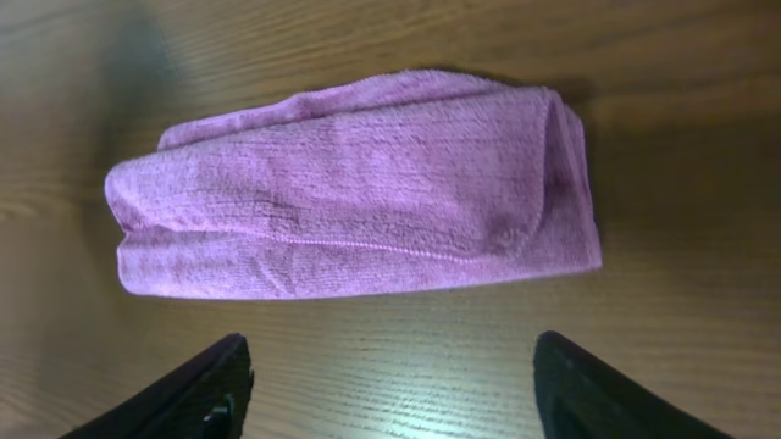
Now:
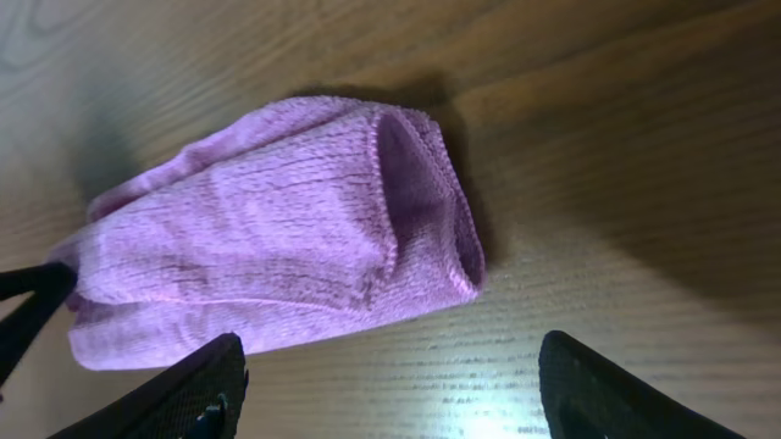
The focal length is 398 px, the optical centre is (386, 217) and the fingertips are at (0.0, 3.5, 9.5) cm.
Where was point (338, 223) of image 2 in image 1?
[484, 182]
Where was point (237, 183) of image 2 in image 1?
[370, 133]
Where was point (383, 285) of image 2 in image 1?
[527, 239]
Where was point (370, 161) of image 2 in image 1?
[537, 131]
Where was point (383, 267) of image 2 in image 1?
[527, 224]
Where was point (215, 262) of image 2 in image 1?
[311, 206]
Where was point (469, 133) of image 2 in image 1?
[598, 132]
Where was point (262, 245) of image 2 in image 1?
[373, 196]
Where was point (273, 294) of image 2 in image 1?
[383, 240]
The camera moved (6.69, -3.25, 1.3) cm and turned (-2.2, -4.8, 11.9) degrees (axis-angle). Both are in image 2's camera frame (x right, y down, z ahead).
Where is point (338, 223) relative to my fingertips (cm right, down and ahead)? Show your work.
Match in image 1: (484, 182)
Lens distortion: small
With the camera's turn undone = (484, 182) rotated by (2.2, 4.8, -11.9) degrees = (509, 142)
Parallax in x = 509 - 338 = 171 px
Pixels from centre = 509 - 386 = 123 px
Depth = (focal length · move right - pixels from centre · move ahead) / parallax = (398 · 6.69 - 123 · 1.3) / 171 = (2662.62 - 159.9) / 171 = 2502.72 / 171 = 14.6 cm
Right of the camera = (x - centre x) · depth / focal length = (338 - 386) · 14.6 / 398 = -1.8 cm
Down from the camera = (y - centre y) · depth / focal length = (223 - 217) · 14.6 / 398 = 0.2 cm
Offset = (right, down, depth) - fingertips = (-1.8, 0.2, 14.6) - (0.0, 3.5, 9.5) = (-1.8, -3.3, 5.1) cm
Between the fingers? no
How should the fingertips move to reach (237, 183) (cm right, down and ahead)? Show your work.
Match in image 1: (370, 133)
Lens distortion: small
With the camera's turn undone = (370, 133) rotated by (2.2, 4.8, -11.9) degrees = (384, 119)
Parallax in x = 384 - 237 = 147 px
Pixels from centre = 384 - 386 = -2 px
Depth = (focal length · move right - pixels from centre · move ahead) / parallax = (398 · 6.69 - (-2) · 1.3) / 147 = (2662.62 - (-2.6)) / 147 = 2665.22 / 147 = 18.1 cm
Right of the camera = (x - centre x) · depth / focal length = (237 - 386) · 18.1 / 398 = -6.8 cm
Down from the camera = (y - centre y) · depth / focal length = (183 - 217) · 18.1 / 398 = -1.5 cm
Offset = (right, down, depth) - fingertips = (-6.8, -1.5, 18.1) - (0.0, 3.5, 9.5) = (-6.8, -5.0, 8.6) cm
Between the fingers? no
